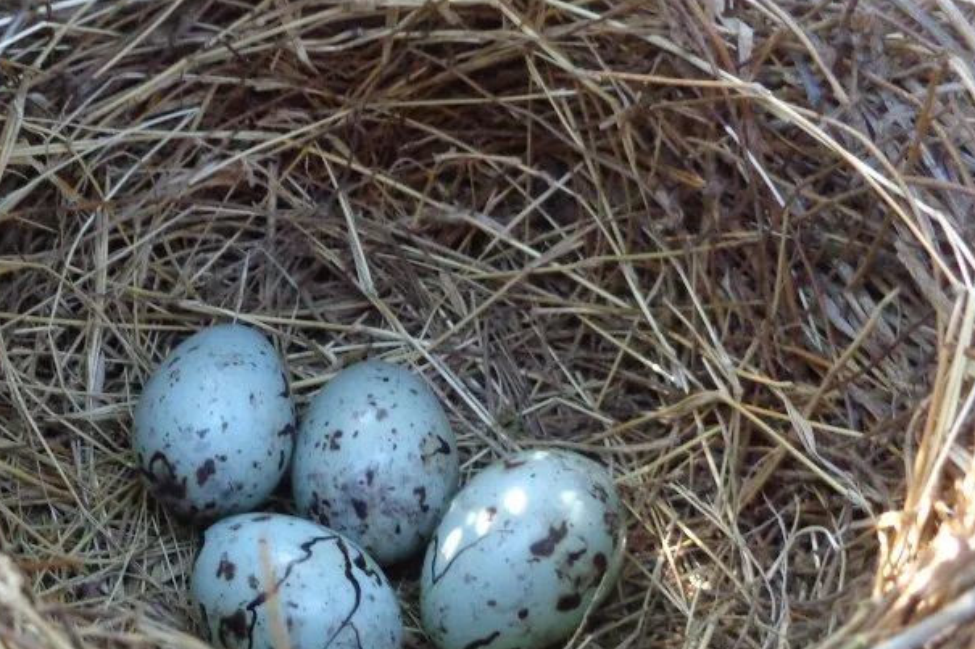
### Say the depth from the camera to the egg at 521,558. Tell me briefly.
Around 0.221 meters.

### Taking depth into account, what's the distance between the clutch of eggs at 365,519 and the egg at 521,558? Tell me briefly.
It comes to 0.021 meters.

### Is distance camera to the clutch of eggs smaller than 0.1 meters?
no

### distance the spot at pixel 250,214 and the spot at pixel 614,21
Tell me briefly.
Close to 0.048 meters.

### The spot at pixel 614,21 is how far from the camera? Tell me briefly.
0.236 meters.

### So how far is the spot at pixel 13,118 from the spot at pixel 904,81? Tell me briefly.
roughly 0.097 meters

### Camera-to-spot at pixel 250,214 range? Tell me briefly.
Estimated at 0.255 meters.

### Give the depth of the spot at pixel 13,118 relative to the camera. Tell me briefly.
Maybe 0.239 meters.

